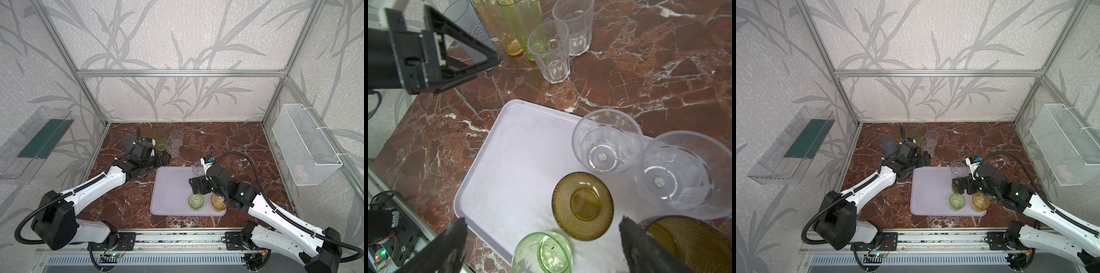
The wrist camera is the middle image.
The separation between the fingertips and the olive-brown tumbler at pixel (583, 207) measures 18.5 centimetres.
